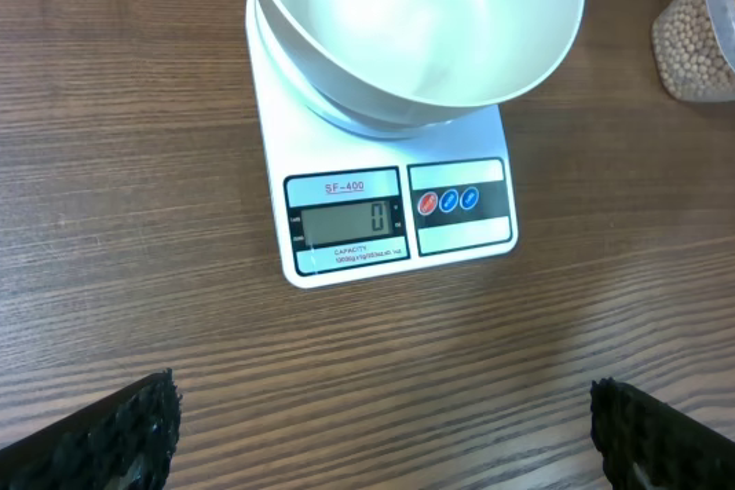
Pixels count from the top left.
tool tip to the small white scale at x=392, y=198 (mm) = 177
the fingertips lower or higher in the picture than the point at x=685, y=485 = higher
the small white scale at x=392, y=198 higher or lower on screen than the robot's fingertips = higher
